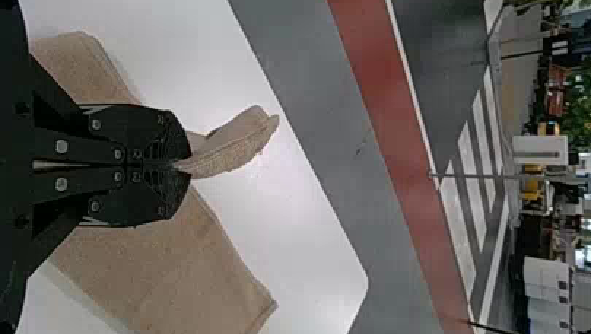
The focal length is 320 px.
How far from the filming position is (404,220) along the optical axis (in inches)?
115.92

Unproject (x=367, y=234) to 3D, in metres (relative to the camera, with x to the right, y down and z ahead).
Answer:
(0.551, 0.517, 2.432)

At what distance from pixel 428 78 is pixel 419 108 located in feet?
1.42

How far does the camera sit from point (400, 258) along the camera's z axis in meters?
2.90

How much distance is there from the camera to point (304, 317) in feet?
2.05

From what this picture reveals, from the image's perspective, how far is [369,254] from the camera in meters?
2.47

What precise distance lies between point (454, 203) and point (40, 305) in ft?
14.49

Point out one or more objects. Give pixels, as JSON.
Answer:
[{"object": "towel", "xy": [232, 143]}]

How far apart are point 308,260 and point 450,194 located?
3810 mm

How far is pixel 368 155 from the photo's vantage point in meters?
2.42

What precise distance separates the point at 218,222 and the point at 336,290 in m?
0.37

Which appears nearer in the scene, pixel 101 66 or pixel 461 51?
pixel 101 66

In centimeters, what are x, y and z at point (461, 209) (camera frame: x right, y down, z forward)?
(229.5, 58.4, 432.3)

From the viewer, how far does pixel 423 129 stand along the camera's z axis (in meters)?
3.26

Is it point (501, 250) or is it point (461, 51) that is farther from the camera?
point (501, 250)

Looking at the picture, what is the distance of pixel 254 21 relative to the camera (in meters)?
1.57

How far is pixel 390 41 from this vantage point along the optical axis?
2.68 m

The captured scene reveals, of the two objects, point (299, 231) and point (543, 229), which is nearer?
point (299, 231)
